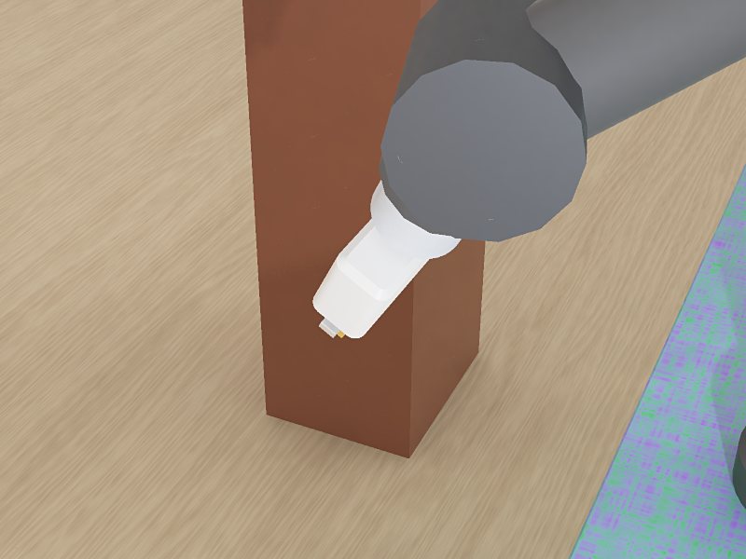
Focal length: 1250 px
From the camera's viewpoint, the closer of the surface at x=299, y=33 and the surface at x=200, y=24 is the surface at x=299, y=33.
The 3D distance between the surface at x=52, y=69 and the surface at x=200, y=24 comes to 46 cm.
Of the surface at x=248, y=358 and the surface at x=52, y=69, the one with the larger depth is the surface at x=52, y=69.
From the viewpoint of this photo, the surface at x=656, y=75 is 59 cm away.
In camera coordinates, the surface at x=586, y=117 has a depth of 59 cm.
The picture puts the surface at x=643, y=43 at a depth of 58 cm.
